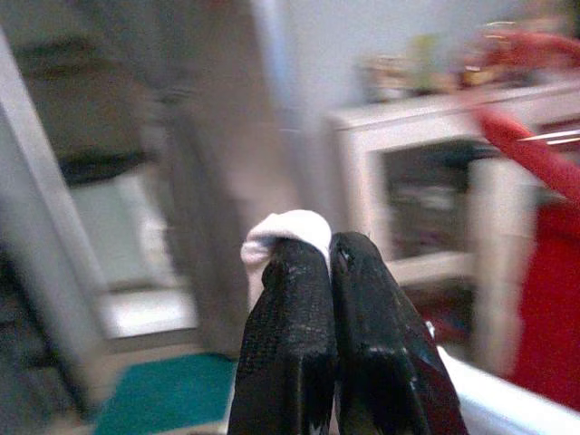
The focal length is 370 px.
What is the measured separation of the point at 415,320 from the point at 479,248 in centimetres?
96.3

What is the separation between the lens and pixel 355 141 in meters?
0.862

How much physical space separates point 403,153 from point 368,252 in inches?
33.54

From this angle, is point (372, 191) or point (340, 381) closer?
point (340, 381)

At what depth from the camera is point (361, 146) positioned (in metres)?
0.866

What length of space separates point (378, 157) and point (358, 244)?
2.717 ft

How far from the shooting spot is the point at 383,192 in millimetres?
998

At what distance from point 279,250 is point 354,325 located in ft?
0.084

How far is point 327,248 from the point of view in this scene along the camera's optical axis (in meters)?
0.083

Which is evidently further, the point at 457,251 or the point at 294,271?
the point at 457,251

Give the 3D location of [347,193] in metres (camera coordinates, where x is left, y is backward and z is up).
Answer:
(-0.141, -0.950, 0.060)

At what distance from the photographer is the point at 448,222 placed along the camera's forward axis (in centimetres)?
99.1

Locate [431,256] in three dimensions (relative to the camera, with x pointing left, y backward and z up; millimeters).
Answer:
(-390, -1033, -110)

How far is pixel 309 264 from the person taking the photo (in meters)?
0.073

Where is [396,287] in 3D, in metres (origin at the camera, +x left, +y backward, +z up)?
(-0.020, -0.072, -0.014)

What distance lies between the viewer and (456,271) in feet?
3.098

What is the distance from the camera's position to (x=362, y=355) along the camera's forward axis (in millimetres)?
59

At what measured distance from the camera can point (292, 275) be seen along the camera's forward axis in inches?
2.74

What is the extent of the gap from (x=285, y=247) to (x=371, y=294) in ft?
0.072

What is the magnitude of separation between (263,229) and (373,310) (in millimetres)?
36
